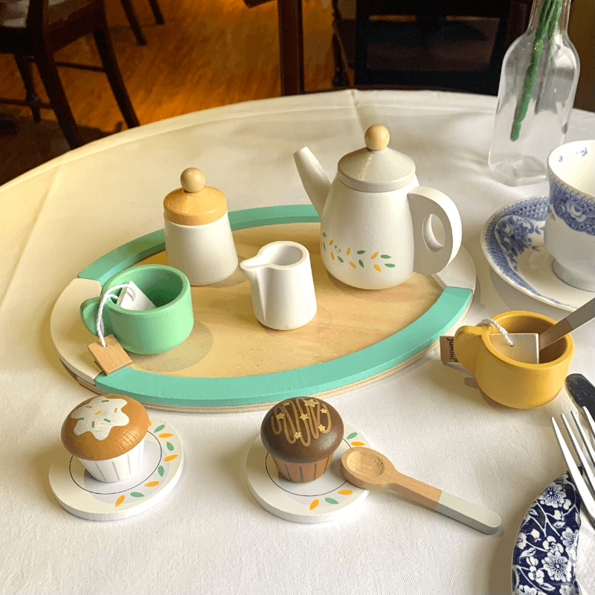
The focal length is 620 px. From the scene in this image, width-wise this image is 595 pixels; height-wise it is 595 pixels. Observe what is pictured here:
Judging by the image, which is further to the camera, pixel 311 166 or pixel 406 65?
pixel 406 65

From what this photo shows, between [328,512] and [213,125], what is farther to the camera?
[213,125]

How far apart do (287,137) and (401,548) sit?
2.55 feet

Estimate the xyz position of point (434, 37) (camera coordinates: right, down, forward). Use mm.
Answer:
(407, -770, 1826)

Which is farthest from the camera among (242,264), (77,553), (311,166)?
(311,166)

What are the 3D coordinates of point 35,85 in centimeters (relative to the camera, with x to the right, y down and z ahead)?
(-133, -108, 312)

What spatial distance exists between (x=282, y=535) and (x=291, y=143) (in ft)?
2.41

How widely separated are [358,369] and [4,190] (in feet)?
2.18

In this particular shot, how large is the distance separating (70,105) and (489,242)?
2.59m

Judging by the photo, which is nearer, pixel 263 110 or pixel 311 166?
pixel 311 166

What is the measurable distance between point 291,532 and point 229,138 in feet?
2.51

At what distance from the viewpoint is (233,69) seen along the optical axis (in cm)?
309

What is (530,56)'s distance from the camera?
2.90ft

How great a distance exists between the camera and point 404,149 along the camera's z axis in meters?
1.05

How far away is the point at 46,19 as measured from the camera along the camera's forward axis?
73.6 inches

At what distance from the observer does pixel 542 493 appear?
1.67 feet

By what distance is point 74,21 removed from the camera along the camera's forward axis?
196 cm

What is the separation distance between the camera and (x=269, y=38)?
333 cm

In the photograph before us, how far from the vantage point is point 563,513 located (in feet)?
1.62

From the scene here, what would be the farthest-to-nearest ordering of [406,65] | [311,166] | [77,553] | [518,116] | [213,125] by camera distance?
[406,65] > [213,125] > [518,116] > [311,166] > [77,553]

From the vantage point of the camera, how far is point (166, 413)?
0.61 metres

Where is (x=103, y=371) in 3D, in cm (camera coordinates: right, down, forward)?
(-20, 8, 63)

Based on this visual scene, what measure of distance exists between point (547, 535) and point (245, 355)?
1.08ft
